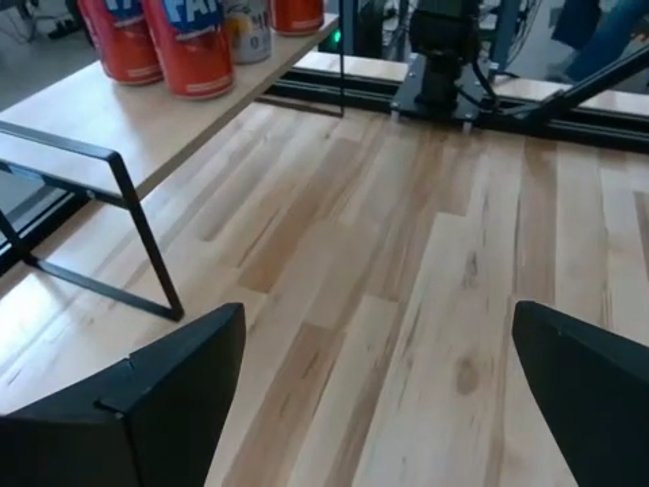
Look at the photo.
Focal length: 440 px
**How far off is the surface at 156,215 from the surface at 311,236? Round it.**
0.19 meters

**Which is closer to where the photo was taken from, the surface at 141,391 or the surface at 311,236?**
The surface at 141,391

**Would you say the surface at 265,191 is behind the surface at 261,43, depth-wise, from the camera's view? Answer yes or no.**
Yes

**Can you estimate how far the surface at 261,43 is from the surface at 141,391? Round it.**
0.46 meters

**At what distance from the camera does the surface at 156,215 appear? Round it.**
0.53 meters

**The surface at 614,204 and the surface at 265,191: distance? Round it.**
0.42 meters

